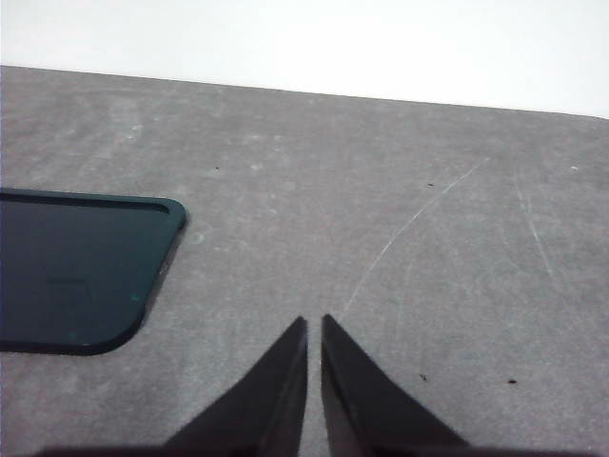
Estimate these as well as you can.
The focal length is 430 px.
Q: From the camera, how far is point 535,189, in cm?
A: 47.4 centimetres
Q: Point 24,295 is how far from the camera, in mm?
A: 274 millimetres
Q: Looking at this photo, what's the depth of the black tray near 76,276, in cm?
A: 29.2 centimetres
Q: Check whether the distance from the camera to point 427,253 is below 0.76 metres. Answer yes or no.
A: yes
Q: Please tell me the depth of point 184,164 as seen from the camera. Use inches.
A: 17.8 inches
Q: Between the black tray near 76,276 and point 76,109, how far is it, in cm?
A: 34.7 centimetres
